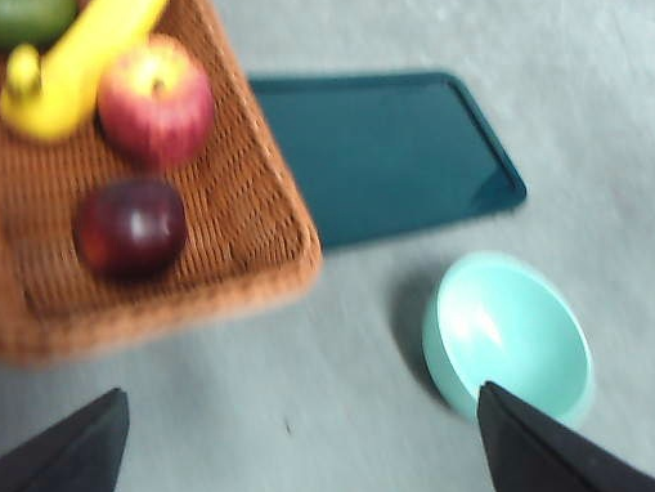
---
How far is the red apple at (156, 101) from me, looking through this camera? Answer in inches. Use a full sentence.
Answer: Along the camera's viewing axis, the red apple at (156, 101) is 13.7 inches out.
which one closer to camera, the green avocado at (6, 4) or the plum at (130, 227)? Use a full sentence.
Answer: In the comparison between the green avocado at (6, 4) and the plum at (130, 227), the closer to the camera is the plum.
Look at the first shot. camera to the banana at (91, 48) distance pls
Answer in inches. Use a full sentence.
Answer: Seen from the camera, the banana at (91, 48) lies at a depth of 14.4 inches.
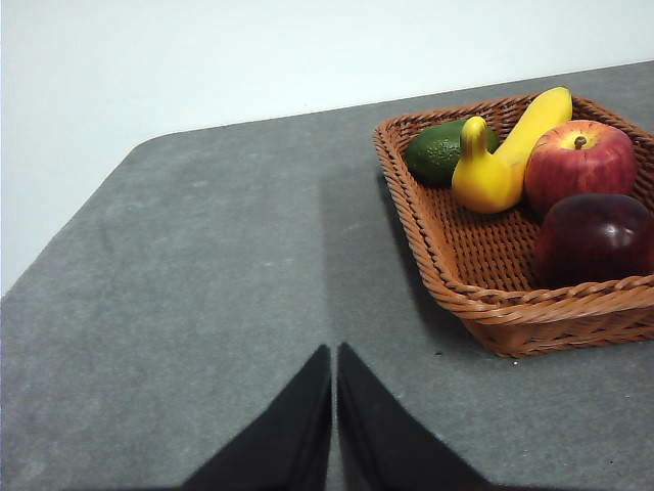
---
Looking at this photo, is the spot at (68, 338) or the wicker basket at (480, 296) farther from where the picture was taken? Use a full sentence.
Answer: From the camera's viewpoint, the farther of the spot at (68, 338) and the wicker basket at (480, 296) is the spot at (68, 338).
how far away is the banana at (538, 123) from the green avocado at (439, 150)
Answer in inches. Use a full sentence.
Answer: distance from the green avocado at (439, 150) to the banana at (538, 123) is roughly 3.2 inches
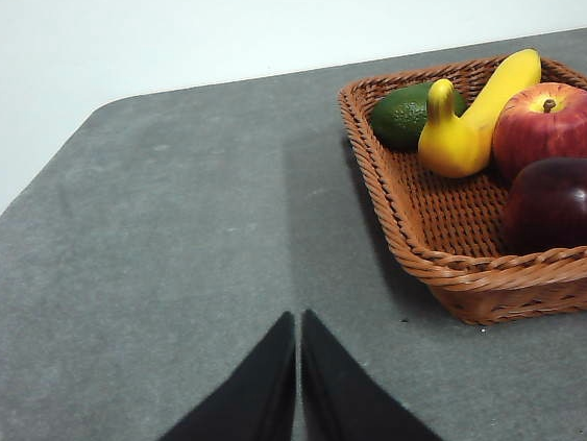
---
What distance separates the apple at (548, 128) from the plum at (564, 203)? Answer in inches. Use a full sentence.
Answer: The distance of the apple at (548, 128) from the plum at (564, 203) is about 2.9 inches.
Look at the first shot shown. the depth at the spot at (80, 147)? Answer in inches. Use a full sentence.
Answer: The photo places the spot at (80, 147) at a depth of 15.2 inches.
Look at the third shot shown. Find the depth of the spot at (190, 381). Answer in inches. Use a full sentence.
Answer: Measured from the camera, the spot at (190, 381) is 10.5 inches away.
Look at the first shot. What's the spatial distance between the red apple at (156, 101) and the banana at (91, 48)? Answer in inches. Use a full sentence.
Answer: The red apple at (156, 101) and the banana at (91, 48) sit about 2.5 inches from each other.
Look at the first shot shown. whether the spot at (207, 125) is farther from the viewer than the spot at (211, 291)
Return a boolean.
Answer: true
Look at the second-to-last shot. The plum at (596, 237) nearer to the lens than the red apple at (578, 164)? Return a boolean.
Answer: true
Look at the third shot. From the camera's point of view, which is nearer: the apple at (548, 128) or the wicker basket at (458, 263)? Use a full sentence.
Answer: Of the apple at (548, 128) and the wicker basket at (458, 263), the camera is closer to the wicker basket.
